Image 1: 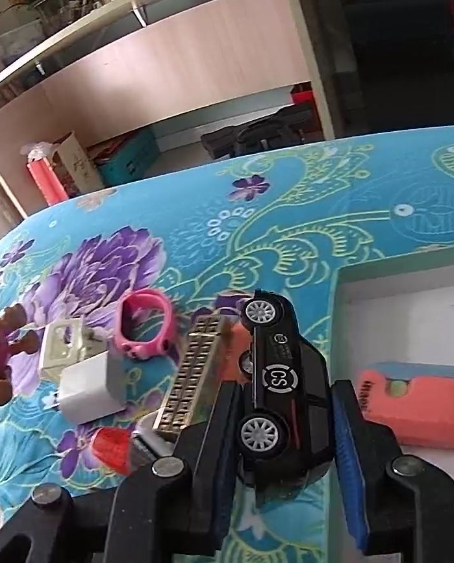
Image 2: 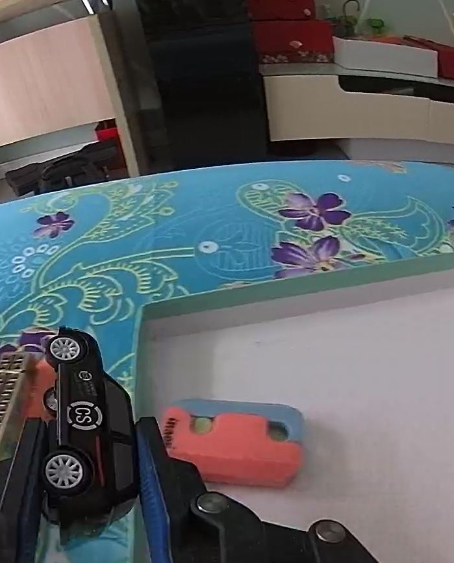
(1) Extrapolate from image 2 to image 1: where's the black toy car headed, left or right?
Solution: Right
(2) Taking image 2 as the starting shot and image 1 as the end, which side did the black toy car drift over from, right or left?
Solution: Left
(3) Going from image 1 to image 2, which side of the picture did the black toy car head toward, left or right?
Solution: Left
